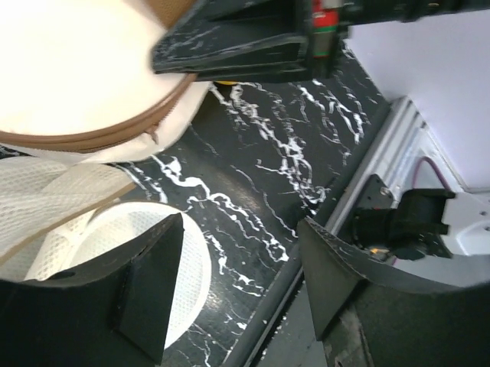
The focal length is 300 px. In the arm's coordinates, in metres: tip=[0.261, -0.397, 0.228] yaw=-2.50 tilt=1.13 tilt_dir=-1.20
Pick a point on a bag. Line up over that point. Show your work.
Bag: pixel (111, 121)
Where the gripper would land: (147, 234)
Offset right in the image ~ -0.062 m
Offset up in the image ~ 0.051 m
Image right, in the arm's axes = (cos(yaw), sin(yaw)) = (cos(-2.50), sin(-2.50)) = (-0.801, -0.598)
Image up, in the arm's axes = (-sin(yaw), cos(yaw)) = (0.598, -0.801)
Move = offset right * image right + offset up * image up = -0.062 * (-0.801, -0.598) + 0.051 * (0.598, -0.801) = (0.080, -0.004) m
Target = tip + move = (0.261, -0.397) + (0.080, -0.004) = (0.341, -0.401) m
Distance to move = sqrt(0.080**2 + (-0.004)**2) = 0.080 m
Lined up already (within 0.02 m)? 0.080 >= 0.02, so no
